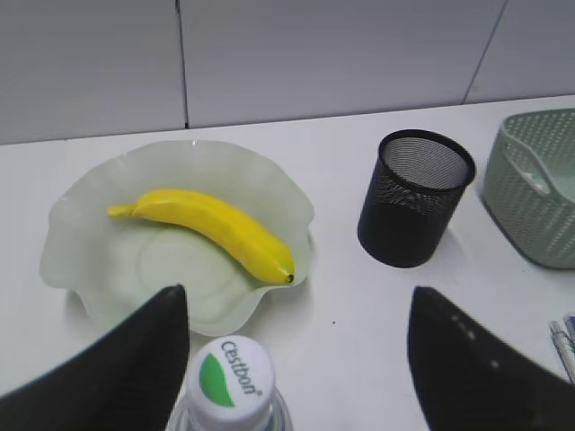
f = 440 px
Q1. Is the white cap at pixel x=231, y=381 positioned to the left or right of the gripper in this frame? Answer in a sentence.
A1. To reach the white cap at pixel x=231, y=381, the hand has to go left.

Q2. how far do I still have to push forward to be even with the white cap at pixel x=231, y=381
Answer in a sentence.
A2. In the gripper's forward direction, the gap from the tips to the white cap at pixel x=231, y=381 measures 1.9 cm.

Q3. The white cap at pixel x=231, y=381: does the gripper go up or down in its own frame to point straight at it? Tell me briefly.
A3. It's down.

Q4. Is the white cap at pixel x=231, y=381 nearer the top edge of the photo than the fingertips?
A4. No.

